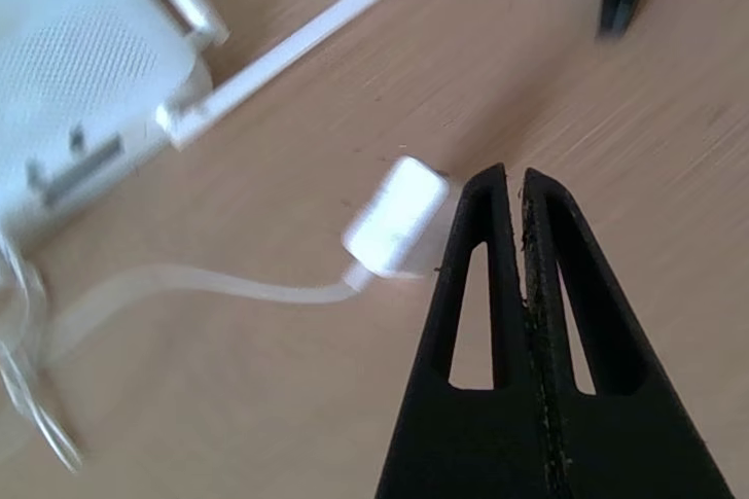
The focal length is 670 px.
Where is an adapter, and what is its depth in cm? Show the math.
Location: (397, 218)
Opposite edges: (367, 270), (438, 174)
Size in pixels = √((438 - 367)² + (270 - 174)²) = 119 px
Actual size ≈ 6.0 cm
Depth = focal length · actual size / size in pixels = 670 · 6.0 / 119 = 33.8 cm
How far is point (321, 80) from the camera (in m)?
0.422
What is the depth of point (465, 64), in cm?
41.4
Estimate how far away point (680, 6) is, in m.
0.412
